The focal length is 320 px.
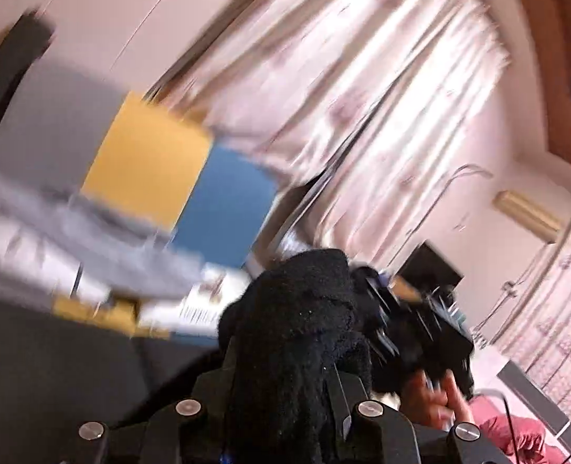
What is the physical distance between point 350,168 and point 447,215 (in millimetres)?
1524

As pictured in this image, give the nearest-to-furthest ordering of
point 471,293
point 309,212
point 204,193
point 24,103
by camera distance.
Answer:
1. point 24,103
2. point 204,193
3. point 309,212
4. point 471,293

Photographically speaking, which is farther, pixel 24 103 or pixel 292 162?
pixel 292 162

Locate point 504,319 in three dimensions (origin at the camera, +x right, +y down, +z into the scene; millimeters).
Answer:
(2209, 821, 2600)

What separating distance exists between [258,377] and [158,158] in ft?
3.553

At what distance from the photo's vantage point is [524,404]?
1.989 m

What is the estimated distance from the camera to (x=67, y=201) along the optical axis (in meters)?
0.795

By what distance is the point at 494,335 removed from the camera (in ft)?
8.554

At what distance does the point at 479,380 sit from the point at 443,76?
261.8 centimetres

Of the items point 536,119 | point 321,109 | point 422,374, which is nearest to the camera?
point 422,374

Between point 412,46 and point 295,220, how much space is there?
114.4 centimetres

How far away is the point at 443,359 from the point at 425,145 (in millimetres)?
1886

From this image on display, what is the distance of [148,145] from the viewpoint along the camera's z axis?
100.2 cm

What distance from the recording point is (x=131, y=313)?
821 mm

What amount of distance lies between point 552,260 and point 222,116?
3.292 m

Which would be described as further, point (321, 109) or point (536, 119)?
point (536, 119)

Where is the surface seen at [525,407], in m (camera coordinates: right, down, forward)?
(2.189, 1.510, 1.972)

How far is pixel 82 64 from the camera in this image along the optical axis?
3.046 ft

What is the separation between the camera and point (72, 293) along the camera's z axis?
26.41 inches

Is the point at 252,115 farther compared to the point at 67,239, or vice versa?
the point at 252,115

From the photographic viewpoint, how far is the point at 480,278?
292.8cm

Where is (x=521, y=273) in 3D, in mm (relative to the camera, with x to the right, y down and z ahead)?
(2427, 368, 2642)

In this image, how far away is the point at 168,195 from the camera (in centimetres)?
108.9
